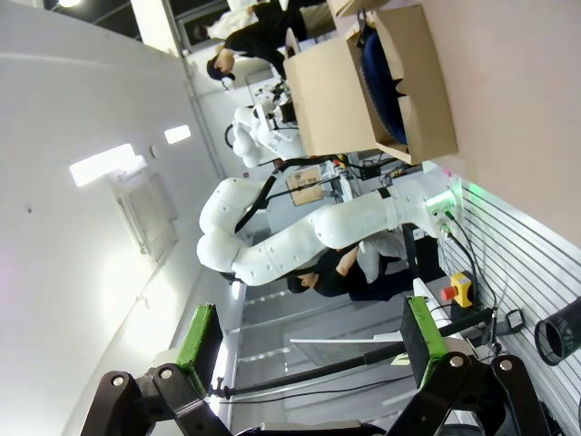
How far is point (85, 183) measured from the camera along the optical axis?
2.166 m

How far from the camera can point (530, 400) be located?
70mm

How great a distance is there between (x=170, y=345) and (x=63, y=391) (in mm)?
1269

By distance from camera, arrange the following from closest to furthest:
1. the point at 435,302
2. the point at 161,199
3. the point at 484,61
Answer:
the point at 484,61 → the point at 435,302 → the point at 161,199

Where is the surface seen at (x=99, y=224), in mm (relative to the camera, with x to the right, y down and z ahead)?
(-1454, -7, 2222)

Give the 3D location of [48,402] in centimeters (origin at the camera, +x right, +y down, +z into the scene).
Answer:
(-131.2, 96.0, 124.6)

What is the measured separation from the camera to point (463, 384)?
0.283 feet

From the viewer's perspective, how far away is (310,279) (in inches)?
135.47

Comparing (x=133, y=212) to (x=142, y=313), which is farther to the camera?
(x=133, y=212)

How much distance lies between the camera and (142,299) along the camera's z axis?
249.0cm

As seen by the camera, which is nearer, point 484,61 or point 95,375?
point 484,61

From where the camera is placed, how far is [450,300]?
93.6 centimetres

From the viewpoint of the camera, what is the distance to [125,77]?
3.113m

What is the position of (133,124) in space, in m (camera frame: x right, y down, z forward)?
(-1.660, -1.069, 3.117)

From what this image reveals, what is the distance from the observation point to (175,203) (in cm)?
366.2

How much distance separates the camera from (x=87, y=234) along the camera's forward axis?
2052 millimetres

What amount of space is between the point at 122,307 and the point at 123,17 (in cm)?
452.6

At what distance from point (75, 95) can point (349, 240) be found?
2.623 metres

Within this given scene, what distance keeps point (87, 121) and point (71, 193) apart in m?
0.759

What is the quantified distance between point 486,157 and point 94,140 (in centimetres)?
285.7

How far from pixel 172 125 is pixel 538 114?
14.780 feet

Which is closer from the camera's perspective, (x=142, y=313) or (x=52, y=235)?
(x=52, y=235)

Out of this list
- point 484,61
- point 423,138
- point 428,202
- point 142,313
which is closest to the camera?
point 484,61
